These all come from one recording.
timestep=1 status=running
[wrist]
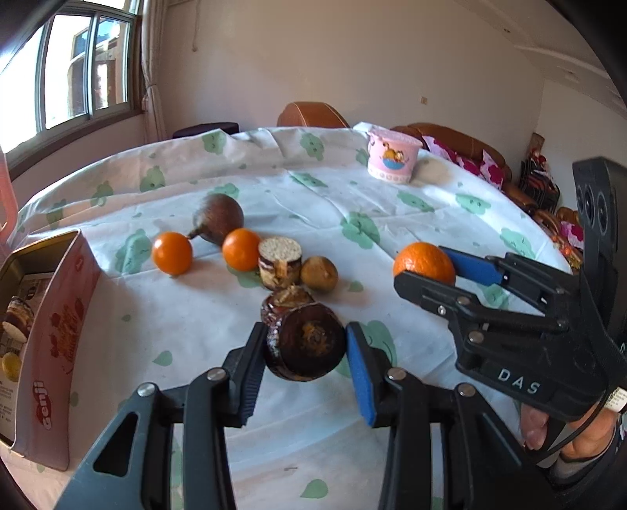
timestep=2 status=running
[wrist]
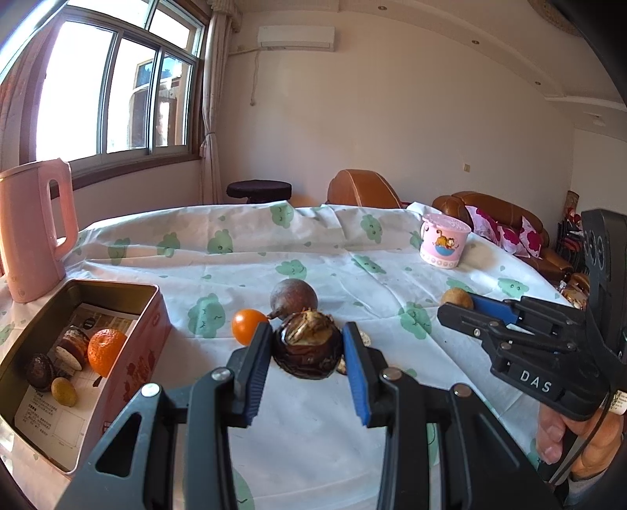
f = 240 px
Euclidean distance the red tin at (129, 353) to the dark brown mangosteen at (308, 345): 137 millimetres
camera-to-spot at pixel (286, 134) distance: 2175 millimetres
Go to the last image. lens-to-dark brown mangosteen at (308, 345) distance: 106 millimetres
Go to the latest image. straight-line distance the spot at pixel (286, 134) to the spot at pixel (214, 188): 910 millimetres
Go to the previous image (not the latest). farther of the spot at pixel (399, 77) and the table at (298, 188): the spot at pixel (399, 77)
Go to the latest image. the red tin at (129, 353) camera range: 134 millimetres
